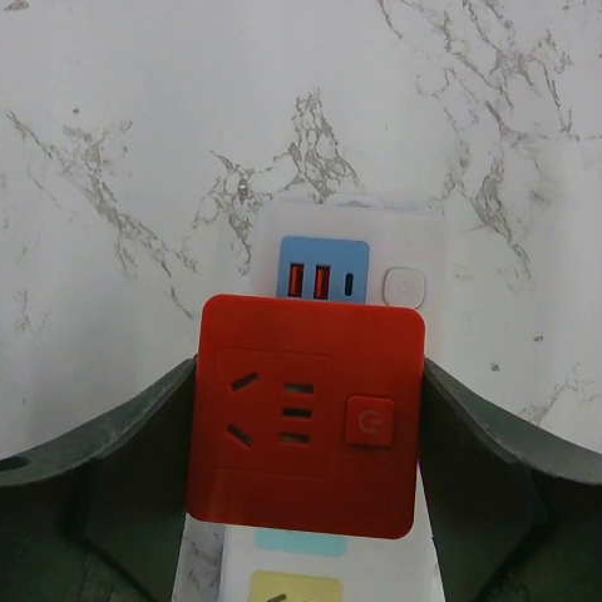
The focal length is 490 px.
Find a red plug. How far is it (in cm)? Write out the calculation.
Position in the image: (306, 406)
Edge pixels: (298, 530), (315, 301)
Span in the image = √((315 − 298)² + (530 − 301)²) = 230 px
Real span ≈ 5.7 cm
Distance from the camera = focal length × real span / span in the image = 490 × 5.7 / 230 = 12.1 cm
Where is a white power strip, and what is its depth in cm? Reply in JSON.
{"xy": [272, 565], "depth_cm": 18.0}
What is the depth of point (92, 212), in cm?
22.6
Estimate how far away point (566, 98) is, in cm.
21.9
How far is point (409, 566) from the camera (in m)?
0.18
